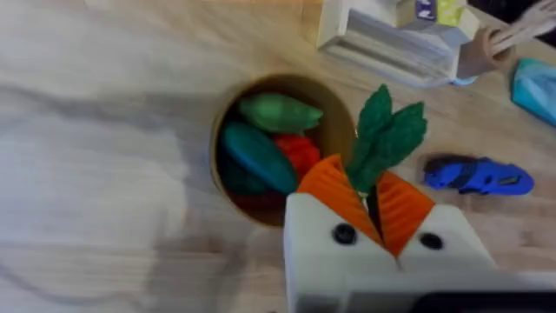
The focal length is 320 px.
[request] Is it the screwdriver or the bucket that's closer to the camera?
[reply] The bucket.
[request] need distance the white rack at column 395, row 39 to the screwdriver at column 478, row 176
Give it in mm.
[reply] 231 mm.
[request] Am I right that the screwdriver is wider than 79 mm?
[reply] No.
